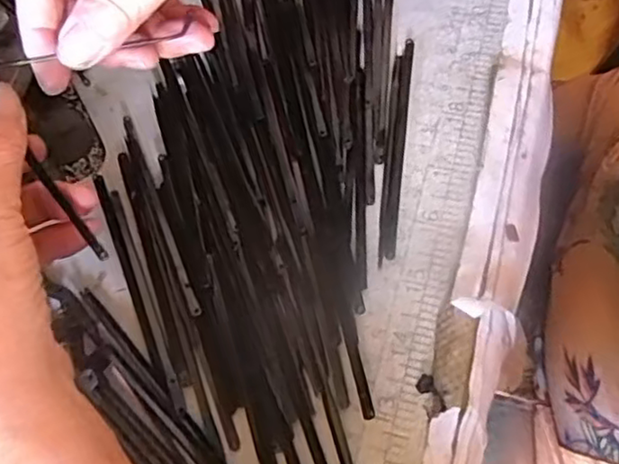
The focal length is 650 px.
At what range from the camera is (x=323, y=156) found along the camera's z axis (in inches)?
10.70

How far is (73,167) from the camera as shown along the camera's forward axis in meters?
0.291

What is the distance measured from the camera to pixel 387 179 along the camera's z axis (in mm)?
270

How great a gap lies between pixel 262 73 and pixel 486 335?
146 millimetres

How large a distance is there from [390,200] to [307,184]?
3.5cm

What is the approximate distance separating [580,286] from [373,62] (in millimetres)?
160

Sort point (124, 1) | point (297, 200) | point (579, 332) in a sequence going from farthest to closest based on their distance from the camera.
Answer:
1. point (579, 332)
2. point (297, 200)
3. point (124, 1)

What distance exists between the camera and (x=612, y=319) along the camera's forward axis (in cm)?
31.6

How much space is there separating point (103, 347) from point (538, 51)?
0.219 meters

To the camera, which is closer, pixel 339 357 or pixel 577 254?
pixel 339 357

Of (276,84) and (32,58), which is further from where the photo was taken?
(276,84)

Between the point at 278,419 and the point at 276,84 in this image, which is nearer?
the point at 278,419

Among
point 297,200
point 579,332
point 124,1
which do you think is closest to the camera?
point 124,1

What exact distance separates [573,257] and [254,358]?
7.74 inches

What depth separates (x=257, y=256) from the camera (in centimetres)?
26.0

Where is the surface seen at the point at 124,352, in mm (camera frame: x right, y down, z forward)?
(-73, 47, 257)

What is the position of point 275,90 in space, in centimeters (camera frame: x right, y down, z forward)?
(-1.5, -6.2, 28.4)

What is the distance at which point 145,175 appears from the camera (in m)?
0.282

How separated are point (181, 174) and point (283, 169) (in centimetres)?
4.5

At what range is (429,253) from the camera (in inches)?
10.19

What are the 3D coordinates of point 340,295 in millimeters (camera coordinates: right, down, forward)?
(12, 25, 254)

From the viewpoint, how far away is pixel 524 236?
0.257 meters

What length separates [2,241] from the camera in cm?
18.5
